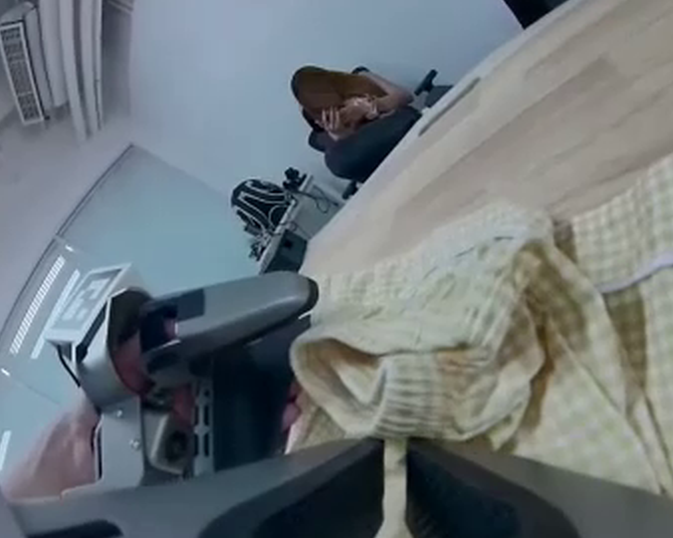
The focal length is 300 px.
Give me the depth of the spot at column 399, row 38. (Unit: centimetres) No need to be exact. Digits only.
133

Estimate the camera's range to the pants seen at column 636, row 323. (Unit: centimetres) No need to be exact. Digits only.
6

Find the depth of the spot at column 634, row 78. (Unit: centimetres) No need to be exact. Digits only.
10

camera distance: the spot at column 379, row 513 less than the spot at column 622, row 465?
nope

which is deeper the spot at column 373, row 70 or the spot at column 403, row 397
spot at column 373, row 70

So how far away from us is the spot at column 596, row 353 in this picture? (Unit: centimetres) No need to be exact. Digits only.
8

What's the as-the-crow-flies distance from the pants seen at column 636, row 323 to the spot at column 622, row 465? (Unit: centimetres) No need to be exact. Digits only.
4

